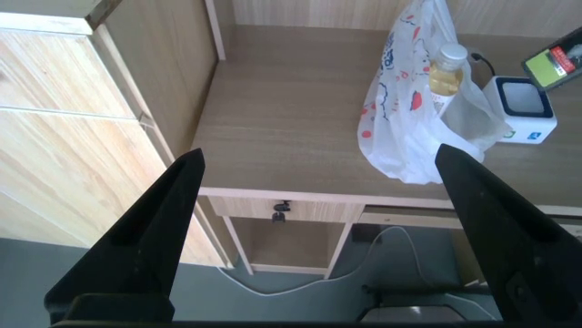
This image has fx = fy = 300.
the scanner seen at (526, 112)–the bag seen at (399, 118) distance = 9.3 in.
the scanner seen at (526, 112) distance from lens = 19.5 in.
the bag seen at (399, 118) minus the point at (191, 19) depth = -2.7 in.
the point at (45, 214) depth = 30.7 in.
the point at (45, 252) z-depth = 45.4 in.
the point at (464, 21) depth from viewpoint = 26.8 in.
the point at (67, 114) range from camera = 16.5 in.
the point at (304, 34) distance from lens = 27.9 in.
